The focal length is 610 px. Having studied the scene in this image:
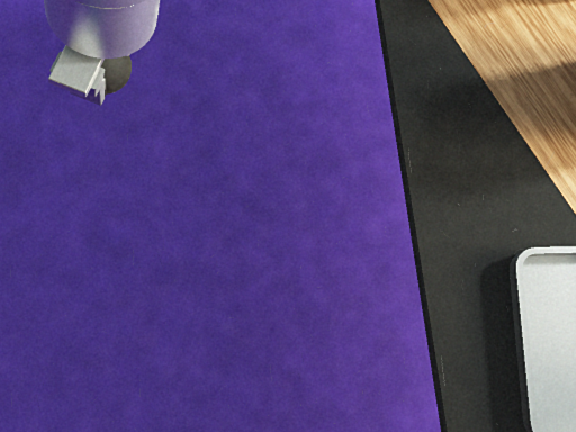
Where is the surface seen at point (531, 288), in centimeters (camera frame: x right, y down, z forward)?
(25.8, 7.7, 65.0)

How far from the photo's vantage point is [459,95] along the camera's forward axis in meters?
0.70

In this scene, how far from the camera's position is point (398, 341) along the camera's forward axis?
125.8cm

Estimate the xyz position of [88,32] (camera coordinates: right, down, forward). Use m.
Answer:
(-0.108, -0.099, 0.325)

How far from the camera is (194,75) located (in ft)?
4.61

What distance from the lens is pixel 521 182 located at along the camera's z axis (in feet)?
2.22

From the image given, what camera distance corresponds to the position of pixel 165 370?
4.175ft

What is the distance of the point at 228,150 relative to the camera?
53.64 inches

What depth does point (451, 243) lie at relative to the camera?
66.7cm

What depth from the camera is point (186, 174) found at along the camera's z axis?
1.36m

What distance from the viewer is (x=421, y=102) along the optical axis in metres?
0.70
